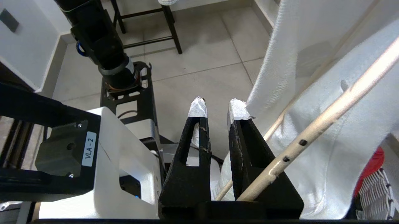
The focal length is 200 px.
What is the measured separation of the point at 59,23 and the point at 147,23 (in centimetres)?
63.3

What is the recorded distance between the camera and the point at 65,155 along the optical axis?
0.687ft

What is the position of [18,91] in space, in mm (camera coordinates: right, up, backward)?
(-178, 21, -195)

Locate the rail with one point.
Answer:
[314,130]

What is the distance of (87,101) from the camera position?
1.268m

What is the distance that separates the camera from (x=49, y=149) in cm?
21.5

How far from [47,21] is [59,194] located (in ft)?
5.688

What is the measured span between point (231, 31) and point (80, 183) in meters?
1.478

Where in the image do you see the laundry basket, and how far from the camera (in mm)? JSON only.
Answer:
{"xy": [377, 192], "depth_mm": 528}

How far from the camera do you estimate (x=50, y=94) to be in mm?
1321

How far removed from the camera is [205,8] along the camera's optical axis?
5.207 feet

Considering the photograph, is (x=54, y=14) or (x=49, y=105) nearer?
(x=49, y=105)

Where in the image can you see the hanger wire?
(271, 130)

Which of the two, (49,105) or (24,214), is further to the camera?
(24,214)

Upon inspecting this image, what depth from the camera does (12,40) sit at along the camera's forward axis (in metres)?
1.140

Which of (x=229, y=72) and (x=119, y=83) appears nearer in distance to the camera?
(x=119, y=83)

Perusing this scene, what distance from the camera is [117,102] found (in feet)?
1.914

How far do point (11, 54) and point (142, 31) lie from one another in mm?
815

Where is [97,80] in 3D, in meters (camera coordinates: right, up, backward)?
(-0.698, 0.220, -1.358)

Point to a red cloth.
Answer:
[372, 161]

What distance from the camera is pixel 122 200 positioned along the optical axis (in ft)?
0.856
